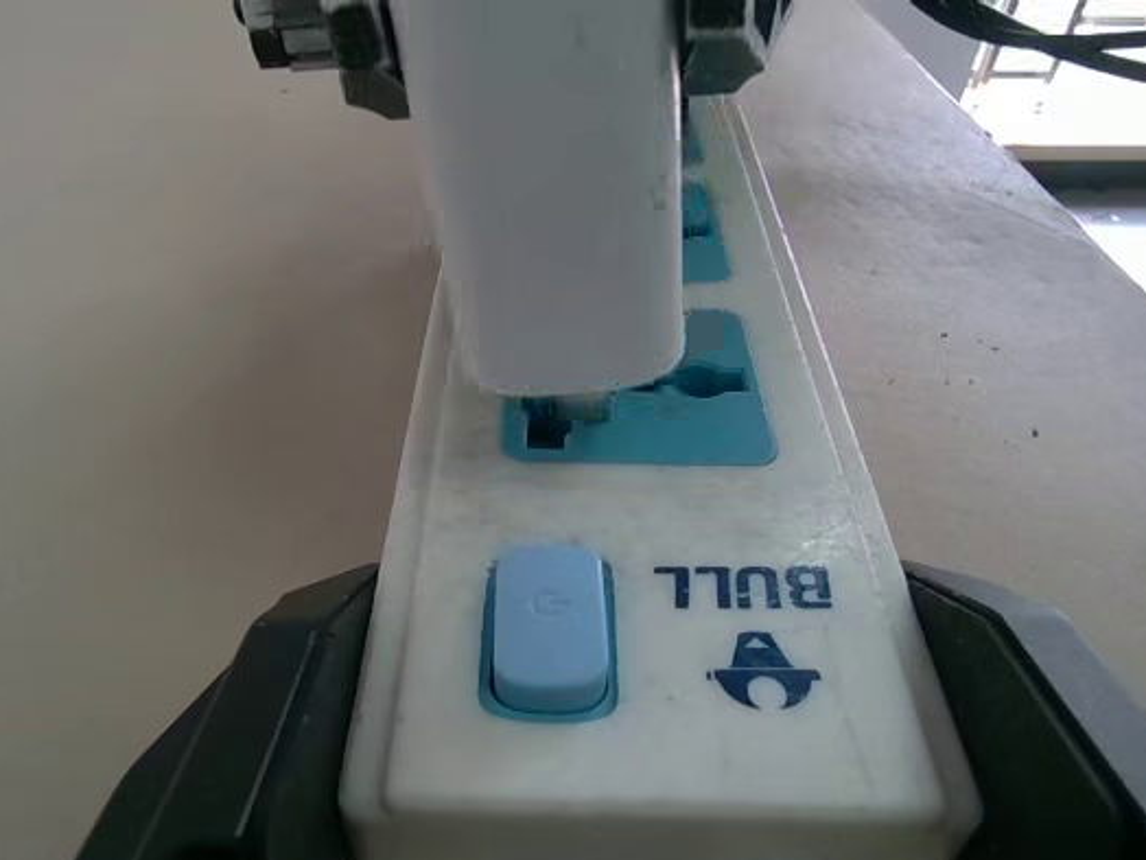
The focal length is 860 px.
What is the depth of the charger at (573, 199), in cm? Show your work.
Actual span ≈ 2.4 cm
Edges: (427, 199), (681, 199)
Span in the image = 681 - 427 = 254 px
Depth = focal length · actual span / span in the image = 860 · 2.4 / 254 = 8.1 cm
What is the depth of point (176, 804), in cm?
6.2
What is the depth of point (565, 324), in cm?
8.7
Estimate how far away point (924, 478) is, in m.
0.153
